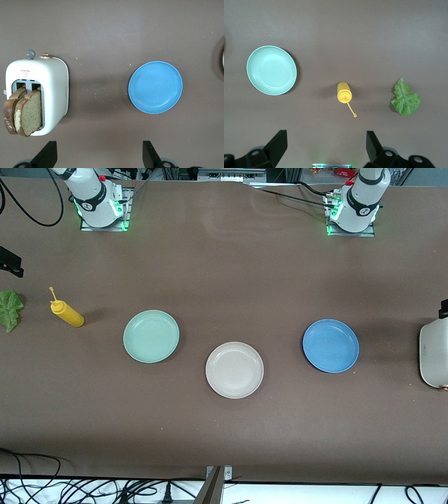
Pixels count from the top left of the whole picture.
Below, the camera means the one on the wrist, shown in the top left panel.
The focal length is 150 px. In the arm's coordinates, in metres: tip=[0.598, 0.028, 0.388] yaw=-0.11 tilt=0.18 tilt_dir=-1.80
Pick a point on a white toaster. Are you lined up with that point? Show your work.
White toaster: pixel (51, 91)
Where the gripper would land: (108, 77)
Offset right in the image ≈ -0.155 m
Offset up in the image ≈ -0.007 m
Image right, in the arm's axes = (cos(yaw), sin(yaw)) = (cos(-0.11), sin(-0.11)) = (0.994, -0.110)
Image up, in the arm's axes = (-sin(yaw), cos(yaw)) = (0.110, 0.994)
Move = offset right × image right + offset up × image up = -0.155 × (0.994, -0.110) + (-0.007) × (0.110, 0.994) = (-0.155, 0.010) m
Target = tip + move = (0.598, 0.028) + (-0.155, 0.010) = (0.443, 0.038) m
Length of the move = √((-0.155)² + 0.010²) = 0.155 m
Lined up (within 0.02 m)? 0.155 ≥ 0.02, so no
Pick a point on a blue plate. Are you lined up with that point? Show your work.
Blue plate: pixel (155, 87)
Where the gripper would land: (108, 77)
Offset right in the image ≈ 0.177 m
Offset up in the image ≈ -0.042 m
Image right, in the arm's axes = (cos(yaw), sin(yaw)) = (cos(-0.11), sin(-0.11)) = (0.994, -0.110)
Image up, in the arm's axes = (-sin(yaw), cos(yaw)) = (0.110, 0.994)
Move = offset right × image right + offset up × image up = 0.177 × (0.994, -0.110) + (-0.042) × (0.110, 0.994) = (0.171, -0.061) m
Target = tip + move = (0.598, 0.028) + (0.171, -0.061) = (0.769, -0.033) m
Length of the move = √(0.171² + (-0.061)²) = 0.182 m
Lined up (within 0.02 m)? 0.182 ≥ 0.02, so no
